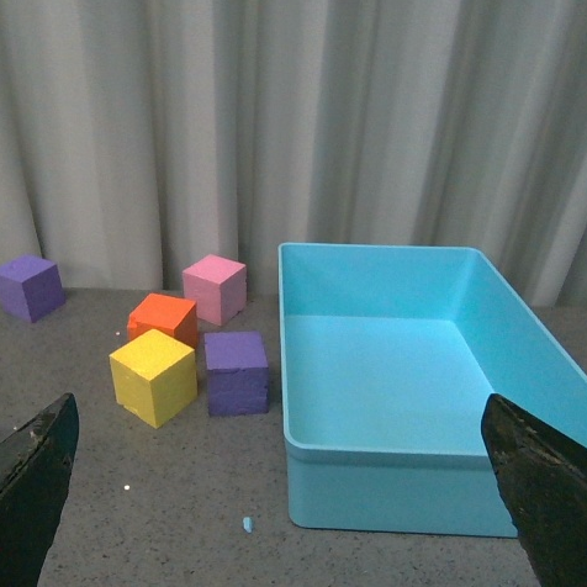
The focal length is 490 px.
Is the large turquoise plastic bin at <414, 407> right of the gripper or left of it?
right
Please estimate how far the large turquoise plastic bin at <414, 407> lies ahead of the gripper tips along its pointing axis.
~29.5 cm
